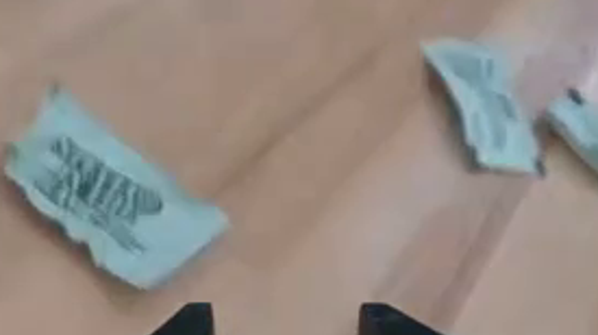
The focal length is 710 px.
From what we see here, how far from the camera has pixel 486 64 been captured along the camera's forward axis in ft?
0.909

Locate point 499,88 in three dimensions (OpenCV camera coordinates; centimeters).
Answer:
(7.3, -2.9, 27.3)

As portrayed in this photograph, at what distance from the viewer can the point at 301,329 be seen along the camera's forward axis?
0.584 ft

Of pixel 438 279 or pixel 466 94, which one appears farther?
pixel 466 94

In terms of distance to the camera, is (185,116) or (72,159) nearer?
(72,159)

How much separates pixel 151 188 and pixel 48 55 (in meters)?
0.055

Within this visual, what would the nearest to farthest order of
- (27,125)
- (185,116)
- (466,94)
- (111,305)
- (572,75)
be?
(111,305) < (27,125) < (185,116) < (466,94) < (572,75)

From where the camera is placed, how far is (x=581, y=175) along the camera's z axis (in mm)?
267

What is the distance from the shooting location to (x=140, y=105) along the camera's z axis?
20.2cm

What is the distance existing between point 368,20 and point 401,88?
34 mm

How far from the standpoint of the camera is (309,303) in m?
0.184

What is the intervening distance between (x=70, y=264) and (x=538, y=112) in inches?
7.53

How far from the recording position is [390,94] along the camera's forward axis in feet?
0.828

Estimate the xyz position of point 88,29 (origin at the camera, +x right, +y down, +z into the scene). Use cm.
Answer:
(-6.5, -4.2, 21.3)

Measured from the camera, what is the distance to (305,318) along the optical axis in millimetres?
181

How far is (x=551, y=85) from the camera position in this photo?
298mm

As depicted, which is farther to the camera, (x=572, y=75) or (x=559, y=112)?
(x=572, y=75)

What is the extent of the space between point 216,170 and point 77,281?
2.15 inches

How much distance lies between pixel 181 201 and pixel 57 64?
57 millimetres

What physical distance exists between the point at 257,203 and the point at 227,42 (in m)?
0.065

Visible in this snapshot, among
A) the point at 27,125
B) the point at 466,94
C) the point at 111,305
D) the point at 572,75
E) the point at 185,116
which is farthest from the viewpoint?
the point at 572,75

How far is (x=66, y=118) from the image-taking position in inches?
7.23

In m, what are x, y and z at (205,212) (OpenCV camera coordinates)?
(-0.025, 0.012, 0.184)
